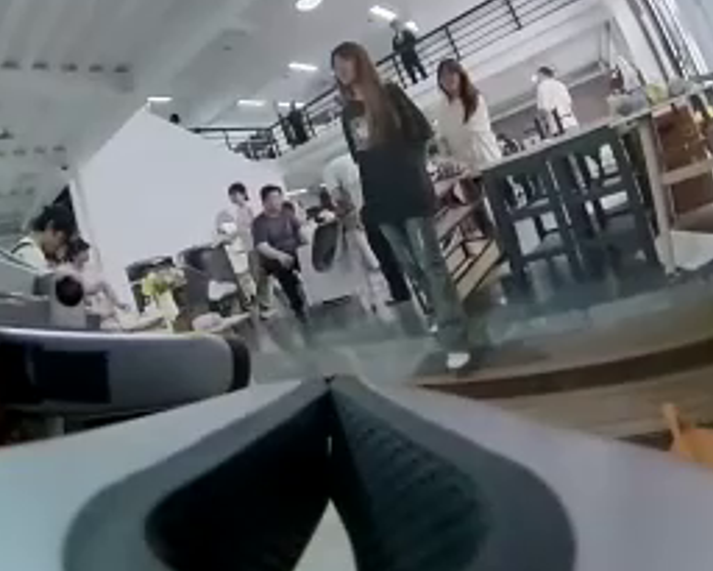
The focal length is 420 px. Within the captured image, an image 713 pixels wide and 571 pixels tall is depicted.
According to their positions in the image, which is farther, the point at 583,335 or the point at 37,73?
the point at 37,73

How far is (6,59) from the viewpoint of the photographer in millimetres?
2150

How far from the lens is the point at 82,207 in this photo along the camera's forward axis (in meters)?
4.036

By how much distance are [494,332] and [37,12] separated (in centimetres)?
338.3

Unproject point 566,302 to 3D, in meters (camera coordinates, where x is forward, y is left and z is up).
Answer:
(2.047, -1.052, -0.116)

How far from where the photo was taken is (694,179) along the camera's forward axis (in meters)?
2.402

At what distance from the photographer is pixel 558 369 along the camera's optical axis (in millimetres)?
1693

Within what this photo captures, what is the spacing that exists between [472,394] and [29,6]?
3.340 metres

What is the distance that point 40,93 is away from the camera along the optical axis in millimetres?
2547

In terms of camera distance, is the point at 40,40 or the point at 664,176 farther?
the point at 40,40

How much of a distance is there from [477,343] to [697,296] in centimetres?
105.4

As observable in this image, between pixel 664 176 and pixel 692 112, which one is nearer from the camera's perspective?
pixel 664 176

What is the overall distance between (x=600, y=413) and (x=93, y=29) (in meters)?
3.662

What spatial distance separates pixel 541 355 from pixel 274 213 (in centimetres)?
278.9

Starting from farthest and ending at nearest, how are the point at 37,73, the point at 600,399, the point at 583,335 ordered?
1. the point at 37,73
2. the point at 583,335
3. the point at 600,399

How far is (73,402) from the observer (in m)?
0.147

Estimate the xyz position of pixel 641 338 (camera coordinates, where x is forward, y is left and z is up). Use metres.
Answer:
(1.564, -1.136, -0.259)

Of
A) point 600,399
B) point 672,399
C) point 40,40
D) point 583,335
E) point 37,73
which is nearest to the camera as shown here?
point 672,399

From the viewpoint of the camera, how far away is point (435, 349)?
2378mm

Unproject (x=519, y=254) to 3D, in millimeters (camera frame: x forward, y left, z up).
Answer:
(2417, -959, 155)

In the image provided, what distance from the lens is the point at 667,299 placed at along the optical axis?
65.73 inches

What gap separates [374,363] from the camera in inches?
101.23

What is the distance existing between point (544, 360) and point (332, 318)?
2.049 meters
